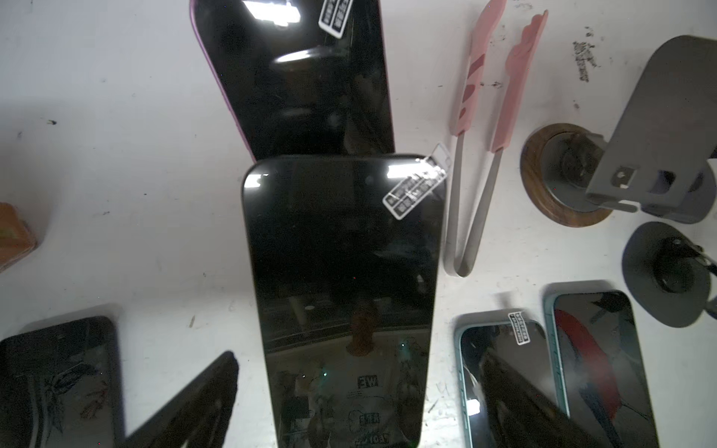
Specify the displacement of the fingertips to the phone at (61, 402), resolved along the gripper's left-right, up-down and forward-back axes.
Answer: left: 7.5 inches, down: 3.4 inches and forward: 1.5 inches
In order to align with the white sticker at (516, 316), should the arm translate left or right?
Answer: right
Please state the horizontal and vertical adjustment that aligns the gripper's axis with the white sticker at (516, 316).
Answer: right: 5.0 inches and down: 2.6 inches
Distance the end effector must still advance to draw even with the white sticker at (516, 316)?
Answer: approximately 3.2 inches
